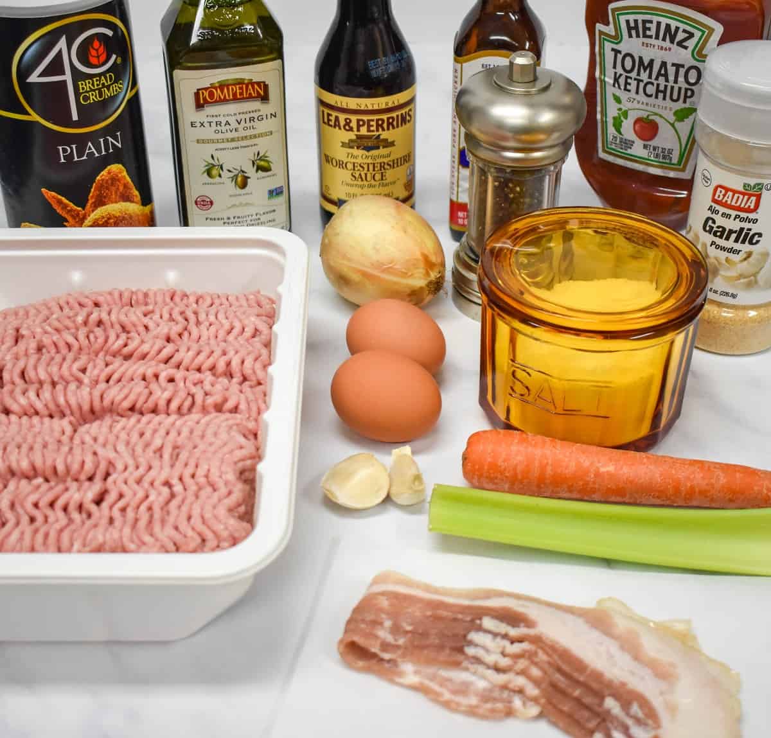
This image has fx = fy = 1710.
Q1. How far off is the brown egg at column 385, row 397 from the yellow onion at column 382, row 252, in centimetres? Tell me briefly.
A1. approx 12 cm

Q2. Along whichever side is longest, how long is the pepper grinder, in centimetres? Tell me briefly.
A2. Roughly 14 cm at its longest.

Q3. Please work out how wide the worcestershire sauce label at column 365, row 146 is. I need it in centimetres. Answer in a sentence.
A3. That'd be about 6 cm.

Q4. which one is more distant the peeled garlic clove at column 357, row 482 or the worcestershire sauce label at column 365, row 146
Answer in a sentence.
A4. The worcestershire sauce label is farther.

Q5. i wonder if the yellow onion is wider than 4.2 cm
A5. yes

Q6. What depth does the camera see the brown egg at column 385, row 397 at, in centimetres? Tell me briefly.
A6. Close to 88 cm.

